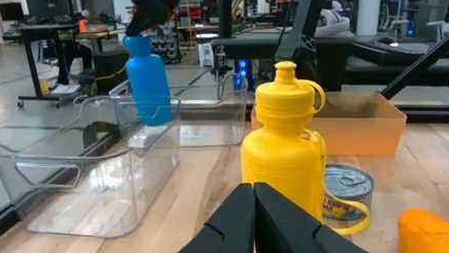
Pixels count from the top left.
The arm's lateral step to align the jaws with the yellow bottle at (284,148) is 36 millimetres to the right.
The yellow bottle at (284,148) lies ahead of the gripper tips, along the gripper axis, by 145 millimetres.
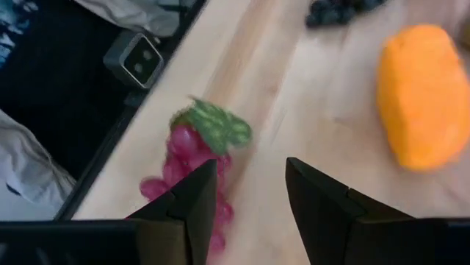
The arm's lateral step to align the jaws with the orange oblong food at (423,88) is 113 millimetres to the right.
The orange oblong food at (423,88) lies ahead of the gripper tips, along the gripper axis, by 59 millimetres.
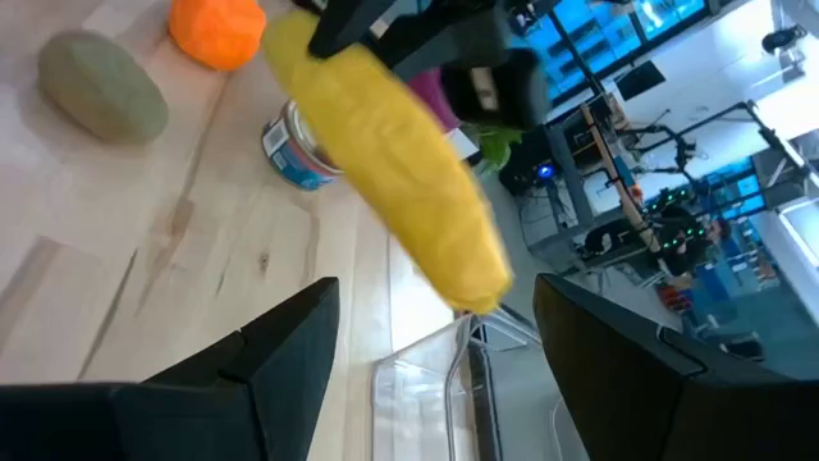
The arm's lateral step to align the jaws with the can at (297,158) is 106 millimetres to the left.
The can at (297,158) lies ahead of the gripper tips, along the gripper axis, by 260 millimetres.
